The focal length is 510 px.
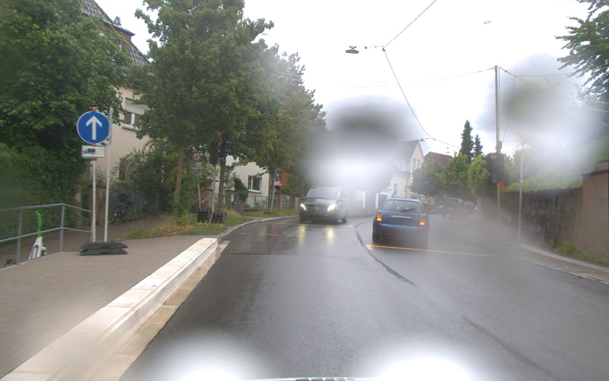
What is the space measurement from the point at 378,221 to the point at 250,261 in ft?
18.2

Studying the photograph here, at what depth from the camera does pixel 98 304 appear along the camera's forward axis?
219 inches

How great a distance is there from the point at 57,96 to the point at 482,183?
20782mm

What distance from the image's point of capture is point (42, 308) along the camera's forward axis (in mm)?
5379

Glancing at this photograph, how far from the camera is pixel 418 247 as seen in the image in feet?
48.8

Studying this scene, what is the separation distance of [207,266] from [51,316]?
478 centimetres

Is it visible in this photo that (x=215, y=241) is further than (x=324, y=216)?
No

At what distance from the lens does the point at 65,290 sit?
20.7ft

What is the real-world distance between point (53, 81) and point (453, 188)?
205 feet

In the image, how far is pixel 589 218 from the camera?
15482 mm

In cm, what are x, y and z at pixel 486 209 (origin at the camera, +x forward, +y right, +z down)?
(2855, 986, 118)

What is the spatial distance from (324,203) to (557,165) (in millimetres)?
10411

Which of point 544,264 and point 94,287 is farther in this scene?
point 544,264

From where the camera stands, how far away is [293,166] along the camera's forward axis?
36.2 m

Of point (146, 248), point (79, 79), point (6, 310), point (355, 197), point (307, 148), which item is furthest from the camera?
point (355, 197)

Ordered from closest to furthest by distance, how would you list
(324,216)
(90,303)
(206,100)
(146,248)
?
(90,303) → (146,248) → (206,100) → (324,216)

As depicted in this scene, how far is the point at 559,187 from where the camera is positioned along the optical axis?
1760cm

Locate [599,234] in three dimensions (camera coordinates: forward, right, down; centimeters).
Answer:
(1495, 847, 131)

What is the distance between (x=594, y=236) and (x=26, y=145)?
54.7 ft

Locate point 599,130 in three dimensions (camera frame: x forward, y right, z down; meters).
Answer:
(23.79, 13.46, -2.50)

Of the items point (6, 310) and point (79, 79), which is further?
point (79, 79)

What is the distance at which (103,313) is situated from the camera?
5.22m

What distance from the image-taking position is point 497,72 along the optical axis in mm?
18311
